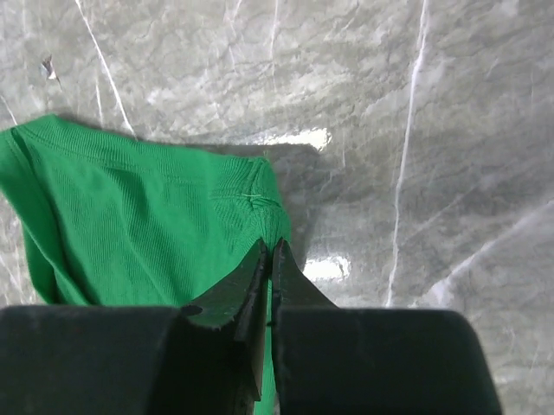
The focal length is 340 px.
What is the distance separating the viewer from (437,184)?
0.18 meters

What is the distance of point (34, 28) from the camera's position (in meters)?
0.23

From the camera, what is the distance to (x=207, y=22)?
0.19 m

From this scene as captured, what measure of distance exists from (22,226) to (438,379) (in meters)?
0.32

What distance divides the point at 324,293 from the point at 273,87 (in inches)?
5.01

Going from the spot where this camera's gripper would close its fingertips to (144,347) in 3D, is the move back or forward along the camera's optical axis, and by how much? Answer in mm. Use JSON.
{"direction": "back", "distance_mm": 118}

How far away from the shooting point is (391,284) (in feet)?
0.65

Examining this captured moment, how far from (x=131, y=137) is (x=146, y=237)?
0.227 ft

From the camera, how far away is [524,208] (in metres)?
0.17

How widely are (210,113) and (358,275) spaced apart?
132mm

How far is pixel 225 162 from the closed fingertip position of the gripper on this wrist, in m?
0.08

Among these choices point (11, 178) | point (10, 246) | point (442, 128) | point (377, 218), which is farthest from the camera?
point (10, 246)

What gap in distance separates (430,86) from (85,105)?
0.22m

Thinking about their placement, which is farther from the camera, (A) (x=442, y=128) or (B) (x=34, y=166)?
(B) (x=34, y=166)

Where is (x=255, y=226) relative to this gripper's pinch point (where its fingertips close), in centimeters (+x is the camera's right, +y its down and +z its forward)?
(-1.0, -0.7, 4.3)

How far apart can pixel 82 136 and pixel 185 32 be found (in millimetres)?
104

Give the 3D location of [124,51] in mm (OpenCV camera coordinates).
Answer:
(-102, -99, 215)

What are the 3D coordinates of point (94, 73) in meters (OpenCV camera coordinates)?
(-0.127, -0.089, 0.226)

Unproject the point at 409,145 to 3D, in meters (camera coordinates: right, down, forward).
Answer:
(0.066, -0.031, 0.177)

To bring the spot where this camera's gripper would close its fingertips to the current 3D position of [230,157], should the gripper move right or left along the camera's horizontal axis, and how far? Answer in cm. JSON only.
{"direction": "left", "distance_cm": 2.6}

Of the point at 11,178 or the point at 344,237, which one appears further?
the point at 11,178

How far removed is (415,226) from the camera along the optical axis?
18.6cm

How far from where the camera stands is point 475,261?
18.1cm

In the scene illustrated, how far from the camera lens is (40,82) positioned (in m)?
0.24

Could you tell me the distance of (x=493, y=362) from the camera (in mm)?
190

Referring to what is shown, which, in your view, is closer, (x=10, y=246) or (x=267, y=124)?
(x=267, y=124)

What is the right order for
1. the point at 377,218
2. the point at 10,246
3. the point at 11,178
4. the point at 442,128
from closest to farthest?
the point at 442,128 → the point at 377,218 → the point at 11,178 → the point at 10,246
